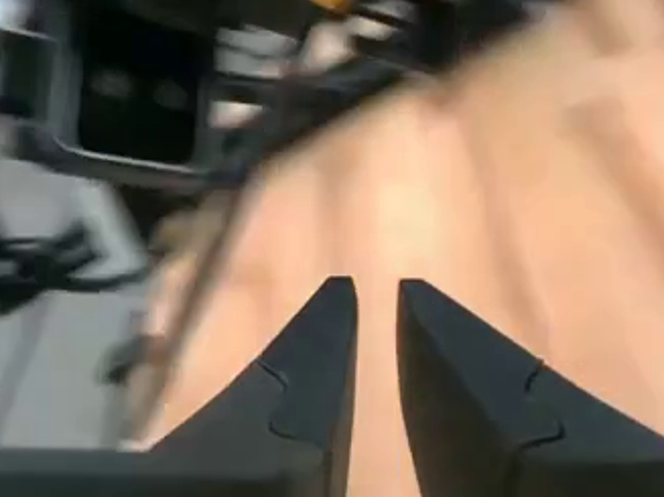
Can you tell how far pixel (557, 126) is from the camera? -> 433 millimetres
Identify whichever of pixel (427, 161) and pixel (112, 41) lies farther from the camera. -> Pixel (427, 161)
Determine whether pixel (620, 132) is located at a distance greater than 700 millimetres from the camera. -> No
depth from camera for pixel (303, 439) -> 62 millimetres
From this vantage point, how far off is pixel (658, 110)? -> 393 millimetres
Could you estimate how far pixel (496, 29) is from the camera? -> 523 millimetres
